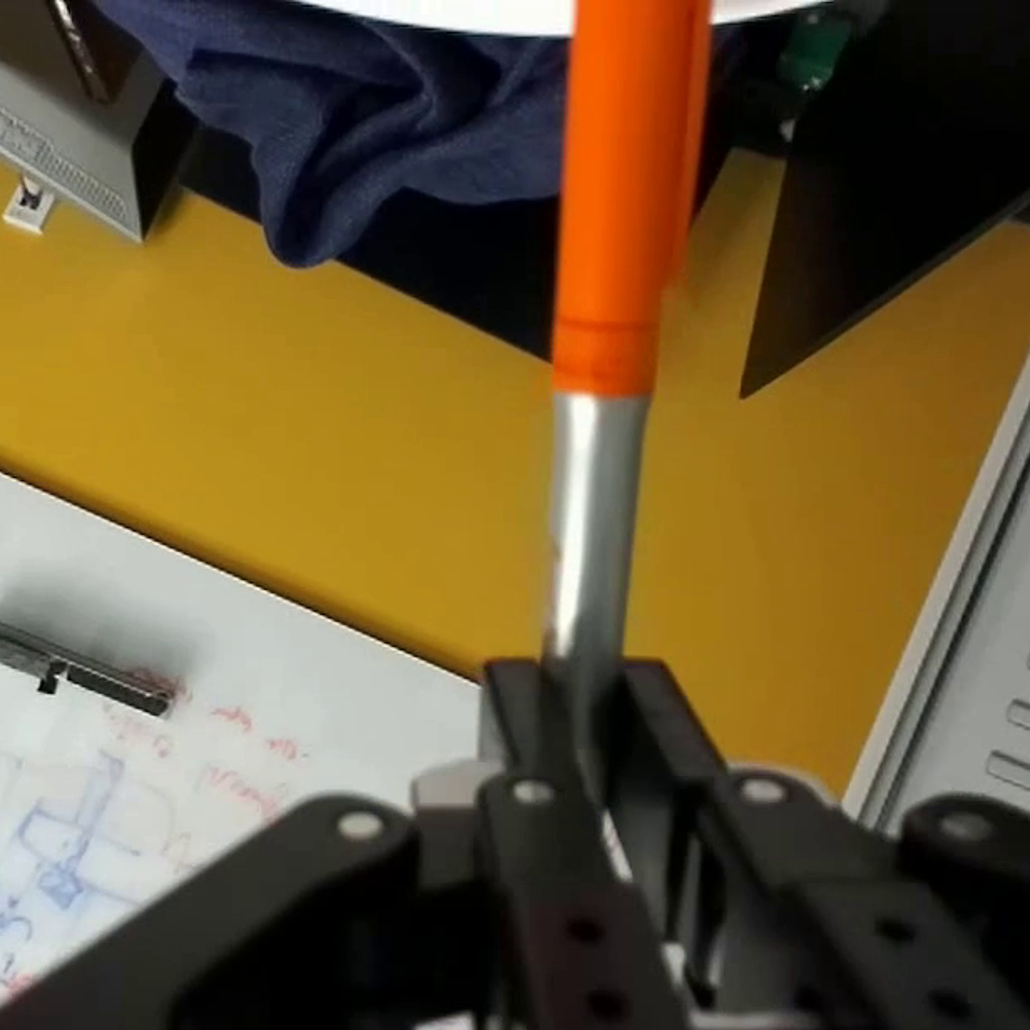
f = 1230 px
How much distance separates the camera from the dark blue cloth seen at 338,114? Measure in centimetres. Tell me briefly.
The camera sees the dark blue cloth seen at 338,114 at a depth of 69 cm.
